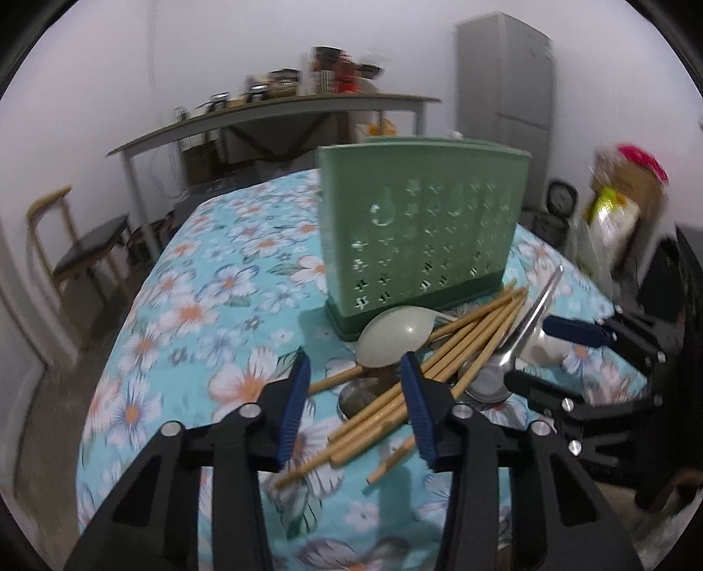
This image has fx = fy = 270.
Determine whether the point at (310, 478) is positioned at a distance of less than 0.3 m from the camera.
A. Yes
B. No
A

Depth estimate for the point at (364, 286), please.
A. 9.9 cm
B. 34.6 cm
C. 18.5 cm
C

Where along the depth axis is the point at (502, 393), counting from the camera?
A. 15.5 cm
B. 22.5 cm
A

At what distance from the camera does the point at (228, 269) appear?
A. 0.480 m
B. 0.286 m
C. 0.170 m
B

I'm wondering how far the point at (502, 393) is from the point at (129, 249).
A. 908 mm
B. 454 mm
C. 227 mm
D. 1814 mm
D

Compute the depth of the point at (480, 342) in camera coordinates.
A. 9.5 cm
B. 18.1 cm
B

